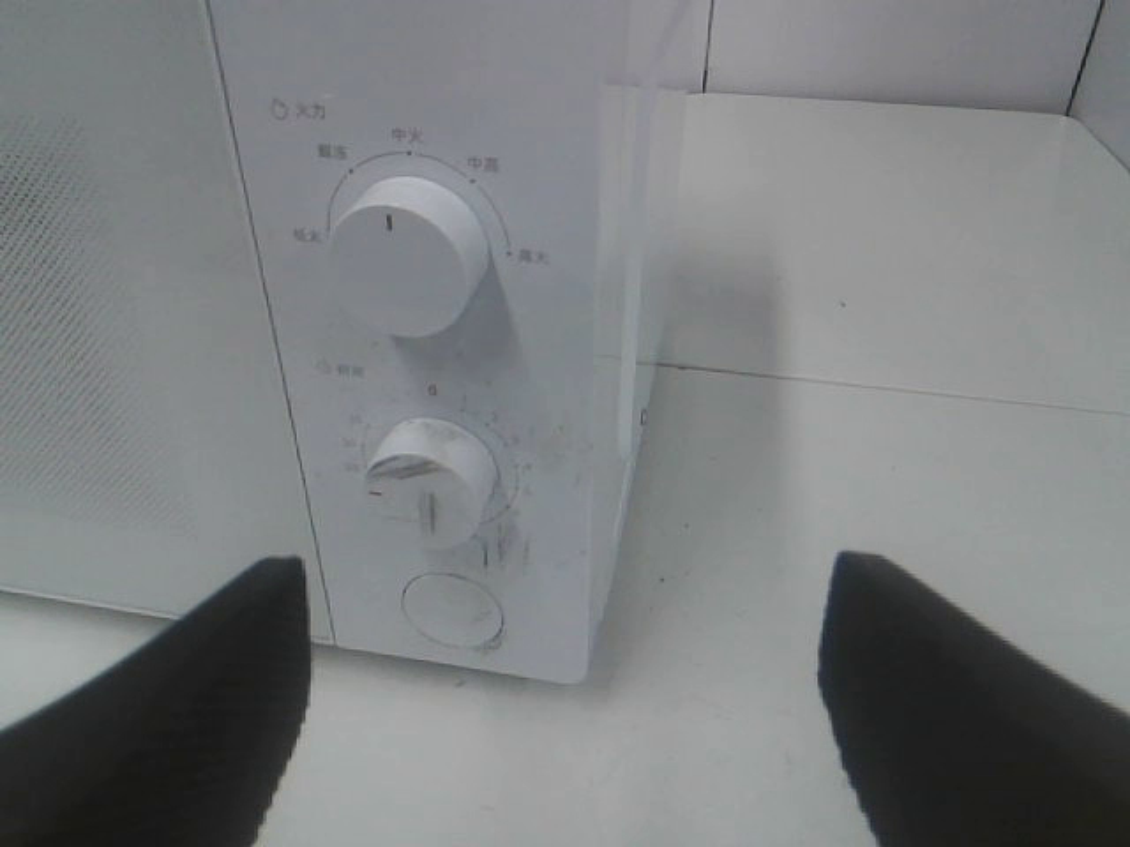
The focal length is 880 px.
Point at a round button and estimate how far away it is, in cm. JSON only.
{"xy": [451, 609], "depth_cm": 30.3}
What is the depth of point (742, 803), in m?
0.297
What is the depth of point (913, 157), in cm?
85.9
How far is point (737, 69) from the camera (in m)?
0.974
